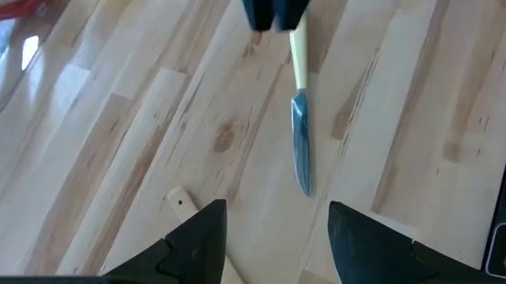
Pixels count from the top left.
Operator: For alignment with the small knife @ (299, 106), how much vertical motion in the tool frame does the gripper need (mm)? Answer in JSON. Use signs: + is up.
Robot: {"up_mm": 6}
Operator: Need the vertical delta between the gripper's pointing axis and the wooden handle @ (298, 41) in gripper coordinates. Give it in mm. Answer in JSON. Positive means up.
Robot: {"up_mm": 69}
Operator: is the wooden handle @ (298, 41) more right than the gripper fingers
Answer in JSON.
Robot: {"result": true}
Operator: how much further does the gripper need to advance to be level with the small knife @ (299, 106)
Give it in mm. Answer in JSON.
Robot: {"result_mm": 216}
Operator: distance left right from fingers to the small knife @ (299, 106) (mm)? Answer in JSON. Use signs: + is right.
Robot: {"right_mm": 43}
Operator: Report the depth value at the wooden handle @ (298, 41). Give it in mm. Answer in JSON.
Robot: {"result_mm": 329}
